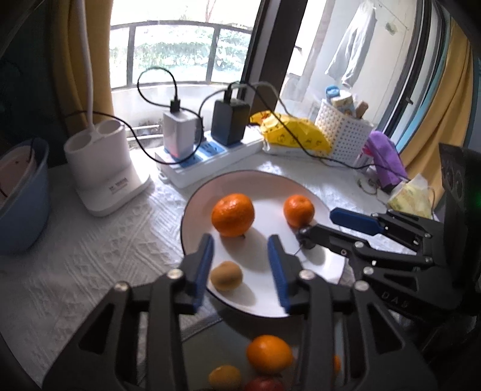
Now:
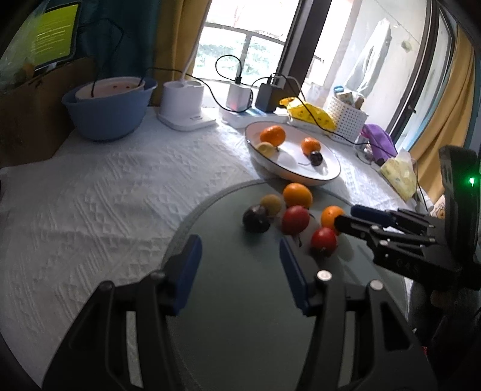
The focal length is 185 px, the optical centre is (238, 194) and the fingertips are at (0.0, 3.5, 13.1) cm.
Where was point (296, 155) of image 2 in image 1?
[276, 229]
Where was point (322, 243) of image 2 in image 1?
out of view
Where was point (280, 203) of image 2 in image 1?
[243, 379]
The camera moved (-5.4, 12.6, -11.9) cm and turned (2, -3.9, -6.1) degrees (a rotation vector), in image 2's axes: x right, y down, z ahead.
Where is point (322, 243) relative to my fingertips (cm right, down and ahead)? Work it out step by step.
Match in image 1: out of view, so can't triangulate
Estimated depth ≈ 16.2 cm
Right of the camera ≈ 8.2 cm
Down from the camera ≈ 4.8 cm
From the fingertips = (right, down, depth) − fingertips = (8.2, 4.8, 16.2) − (0.0, 3.5, 13.1) = (8.2, 1.3, 3.1) cm
Would the fingertips close on that exact spot? no
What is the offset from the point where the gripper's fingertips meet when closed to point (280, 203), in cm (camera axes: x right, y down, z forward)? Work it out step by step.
Match in image 1: (243, 379)
Lens distortion: too large to triangulate
Estimated depth ≈ 19.7 cm
Right of the camera = (x − centre x) × depth / focal length = (280 − 238) × 19.7 / 185 = 4.5 cm
Down from the camera = (y − centre y) × depth / focal length = (203 − 194) × 19.7 / 185 = 1.0 cm
From the fingertips = (right, down, depth) − fingertips = (4.5, 1.0, 19.7) − (0.0, 3.5, 13.1) = (4.5, -2.5, 6.6) cm
Would the fingertips close on that exact spot? no
